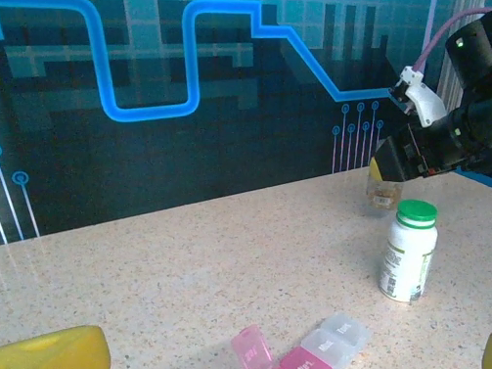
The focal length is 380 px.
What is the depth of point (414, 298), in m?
0.419
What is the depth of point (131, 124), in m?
0.523
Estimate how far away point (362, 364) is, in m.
0.344
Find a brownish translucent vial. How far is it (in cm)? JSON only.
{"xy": [380, 192], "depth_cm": 56.5}
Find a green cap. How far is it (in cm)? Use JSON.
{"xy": [417, 211], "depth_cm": 38.5}
